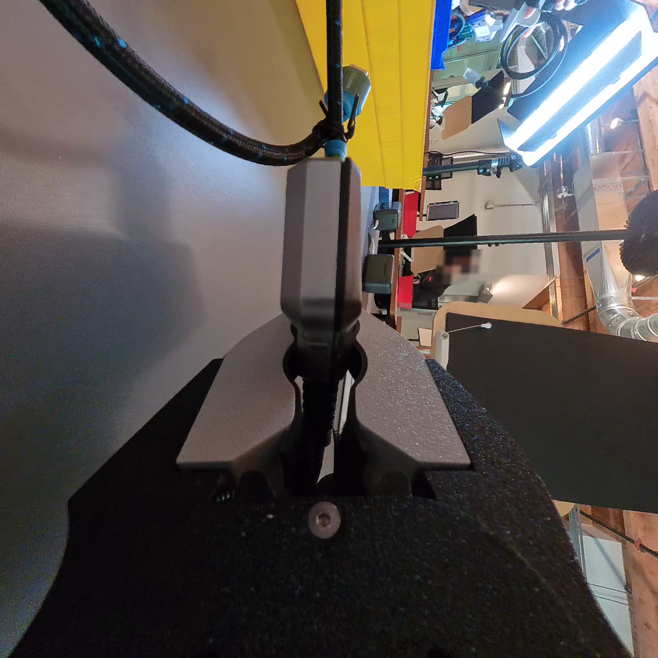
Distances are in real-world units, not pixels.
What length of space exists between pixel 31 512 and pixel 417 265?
7.045ft

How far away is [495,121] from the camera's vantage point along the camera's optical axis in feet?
15.96

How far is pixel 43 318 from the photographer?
8.0cm

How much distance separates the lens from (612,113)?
359.6cm

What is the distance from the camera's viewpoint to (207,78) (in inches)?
5.21

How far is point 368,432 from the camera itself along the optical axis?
0.230 ft

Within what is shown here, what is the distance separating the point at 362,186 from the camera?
0.50 meters

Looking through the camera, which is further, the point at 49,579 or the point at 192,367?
the point at 192,367

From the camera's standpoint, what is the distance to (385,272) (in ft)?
1.85

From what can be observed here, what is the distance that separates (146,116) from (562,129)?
94.3 cm

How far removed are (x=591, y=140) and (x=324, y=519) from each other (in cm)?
496.5

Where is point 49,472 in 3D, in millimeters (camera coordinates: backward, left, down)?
(-83, 84, 43)

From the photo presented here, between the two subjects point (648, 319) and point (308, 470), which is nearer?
point (308, 470)

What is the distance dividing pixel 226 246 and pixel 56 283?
0.272ft

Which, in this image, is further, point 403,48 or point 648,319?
point 648,319

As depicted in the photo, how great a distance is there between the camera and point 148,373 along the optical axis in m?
0.11

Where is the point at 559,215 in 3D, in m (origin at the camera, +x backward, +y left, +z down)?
(-3.898, -3.250, -1.599)

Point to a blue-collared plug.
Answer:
(334, 149)

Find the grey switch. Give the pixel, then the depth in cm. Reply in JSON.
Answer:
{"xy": [313, 231], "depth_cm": 6.9}
